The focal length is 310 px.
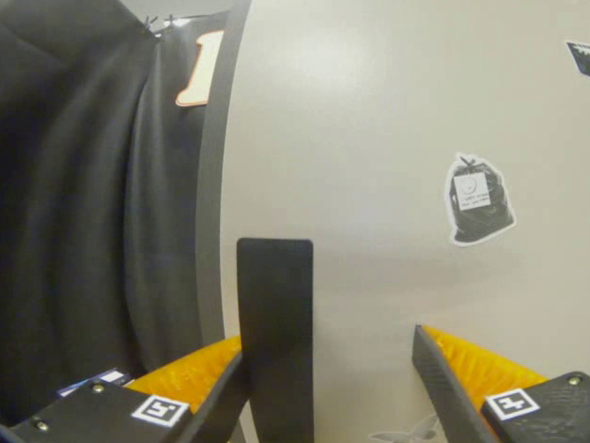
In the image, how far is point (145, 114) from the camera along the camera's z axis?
2.601 feet

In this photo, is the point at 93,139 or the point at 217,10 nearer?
the point at 93,139

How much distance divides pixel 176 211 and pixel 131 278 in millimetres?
279

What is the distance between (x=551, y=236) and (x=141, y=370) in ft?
3.486

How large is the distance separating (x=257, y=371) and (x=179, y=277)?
694 mm

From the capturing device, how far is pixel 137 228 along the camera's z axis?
78.3 cm

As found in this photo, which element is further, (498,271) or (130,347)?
(130,347)

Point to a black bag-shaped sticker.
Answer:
(479, 198)

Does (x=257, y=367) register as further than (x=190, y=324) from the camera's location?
No

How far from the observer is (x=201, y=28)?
2.552ft

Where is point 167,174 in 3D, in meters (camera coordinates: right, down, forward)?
(-0.343, -0.139, 0.767)

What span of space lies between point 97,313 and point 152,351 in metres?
0.207

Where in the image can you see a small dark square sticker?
(588, 61)

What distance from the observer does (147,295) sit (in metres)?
0.773

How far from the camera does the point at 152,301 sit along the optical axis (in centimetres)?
76.9

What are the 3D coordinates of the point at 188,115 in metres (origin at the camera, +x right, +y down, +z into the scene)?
(-0.298, -0.322, 0.756)

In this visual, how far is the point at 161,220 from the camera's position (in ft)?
2.511

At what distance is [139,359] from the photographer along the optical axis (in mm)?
788

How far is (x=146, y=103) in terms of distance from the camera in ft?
2.610

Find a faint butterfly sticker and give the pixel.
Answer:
[405, 439]
